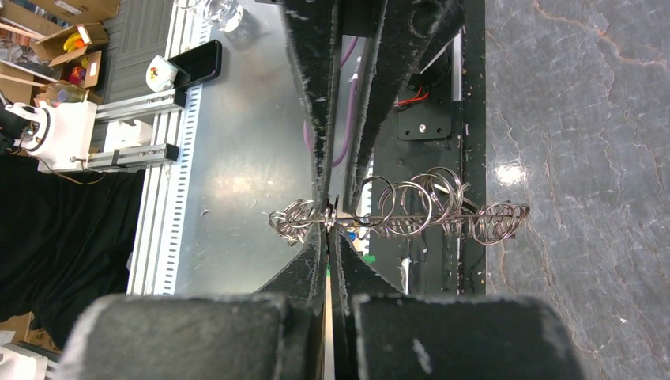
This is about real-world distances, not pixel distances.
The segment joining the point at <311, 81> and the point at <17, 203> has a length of 0.915 m.
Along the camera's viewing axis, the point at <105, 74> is 2.285 m out.
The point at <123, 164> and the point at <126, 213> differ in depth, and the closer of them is the point at <123, 164>.
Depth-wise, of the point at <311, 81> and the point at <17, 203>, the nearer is the point at <311, 81>.
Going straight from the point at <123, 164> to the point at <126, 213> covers 0.238 m.
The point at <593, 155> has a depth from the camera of 0.365 m.
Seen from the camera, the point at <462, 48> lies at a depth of 0.450 m.
